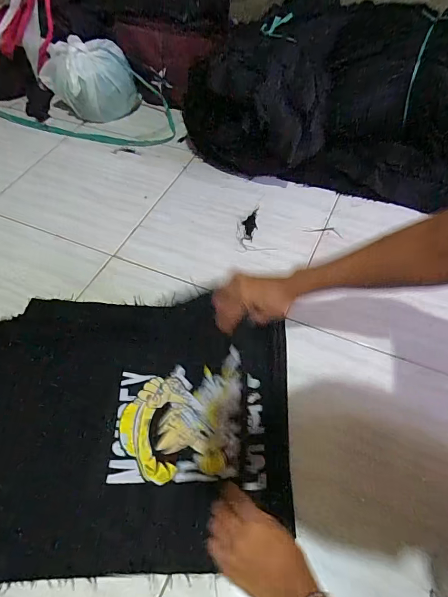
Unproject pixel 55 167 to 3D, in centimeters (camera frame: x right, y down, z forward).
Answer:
(-46.7, -36.3, 103.0)

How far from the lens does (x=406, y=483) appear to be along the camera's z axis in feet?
1.807

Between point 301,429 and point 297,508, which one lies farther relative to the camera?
point 301,429

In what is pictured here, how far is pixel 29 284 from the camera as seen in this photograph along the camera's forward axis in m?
0.794

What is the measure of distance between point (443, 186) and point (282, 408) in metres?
0.659

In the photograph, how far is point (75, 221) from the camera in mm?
893

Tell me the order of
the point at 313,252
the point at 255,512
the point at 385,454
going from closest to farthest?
the point at 255,512 → the point at 385,454 → the point at 313,252

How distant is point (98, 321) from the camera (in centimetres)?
71.8

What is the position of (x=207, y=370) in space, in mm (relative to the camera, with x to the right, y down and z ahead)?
(-26, 116, 599)

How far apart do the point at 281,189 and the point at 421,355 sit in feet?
1.634

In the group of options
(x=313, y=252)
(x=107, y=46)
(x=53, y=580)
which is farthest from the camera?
(x=107, y=46)

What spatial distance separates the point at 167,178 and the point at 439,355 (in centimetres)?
76.6

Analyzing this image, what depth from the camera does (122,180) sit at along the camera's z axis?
98.3 centimetres

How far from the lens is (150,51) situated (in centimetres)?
100.7

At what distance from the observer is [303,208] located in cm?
87.1

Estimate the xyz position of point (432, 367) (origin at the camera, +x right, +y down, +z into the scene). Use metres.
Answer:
(0.359, 0.119, 0.641)

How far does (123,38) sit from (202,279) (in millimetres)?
805

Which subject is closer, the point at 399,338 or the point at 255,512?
the point at 255,512

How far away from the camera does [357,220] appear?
0.844 meters

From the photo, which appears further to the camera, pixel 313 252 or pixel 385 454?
pixel 313 252

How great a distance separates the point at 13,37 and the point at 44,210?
2.191 ft

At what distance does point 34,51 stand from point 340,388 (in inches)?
53.78

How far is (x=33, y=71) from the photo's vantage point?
126.1cm
